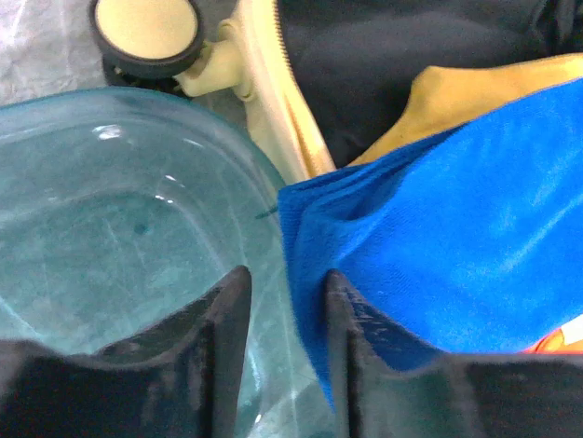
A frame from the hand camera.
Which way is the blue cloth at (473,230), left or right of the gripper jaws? right
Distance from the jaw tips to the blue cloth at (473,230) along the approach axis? ~5.7 cm
